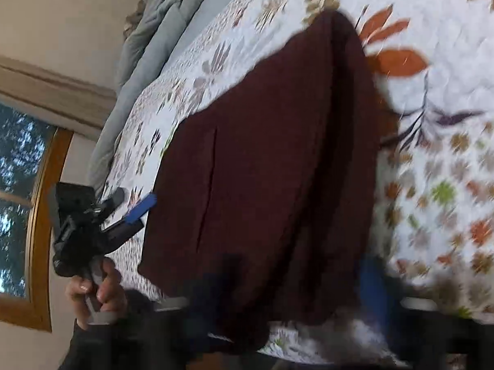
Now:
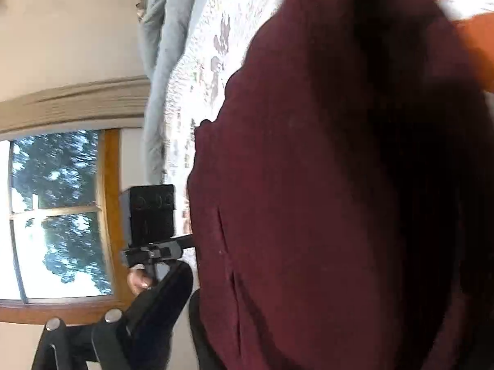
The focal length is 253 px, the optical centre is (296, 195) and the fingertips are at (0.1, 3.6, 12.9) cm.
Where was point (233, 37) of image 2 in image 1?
[229, 62]
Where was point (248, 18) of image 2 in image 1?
[249, 51]
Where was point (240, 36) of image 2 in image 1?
[238, 62]
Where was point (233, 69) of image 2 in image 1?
[227, 85]
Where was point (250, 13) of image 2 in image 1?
[251, 47]
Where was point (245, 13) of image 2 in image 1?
[247, 47]
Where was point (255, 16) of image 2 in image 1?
[255, 50]
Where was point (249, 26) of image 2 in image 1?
[249, 56]
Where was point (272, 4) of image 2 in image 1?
[274, 44]
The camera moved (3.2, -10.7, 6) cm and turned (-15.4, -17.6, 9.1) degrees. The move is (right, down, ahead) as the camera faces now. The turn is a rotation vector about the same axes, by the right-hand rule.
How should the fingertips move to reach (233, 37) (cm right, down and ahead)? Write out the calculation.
In image 1: (229, 62)
Lens distortion: too large to triangulate
Estimated depth: about 25.4 cm
Right of the camera: about -7.6 cm
Down from the camera: about -19.1 cm
From the fingertips = (right, down, depth) - fingertips = (-7.6, -19.1, 25.4) - (0.1, 3.6, 12.9) = (-7.7, -22.7, 12.5) cm
Is that point where the fingertips would close? no
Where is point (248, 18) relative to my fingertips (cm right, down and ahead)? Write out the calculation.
In image 1: (249, 51)
Lens distortion: too large to triangulate
Estimated depth: about 20.8 cm
Right of the camera: about -4.9 cm
Down from the camera: about -18.0 cm
From the fingertips = (right, down, depth) - fingertips = (-4.9, -18.0, 20.8) - (0.1, 3.6, 12.9) = (-5.0, -21.6, 7.9) cm
Is that point where the fingertips would close? no
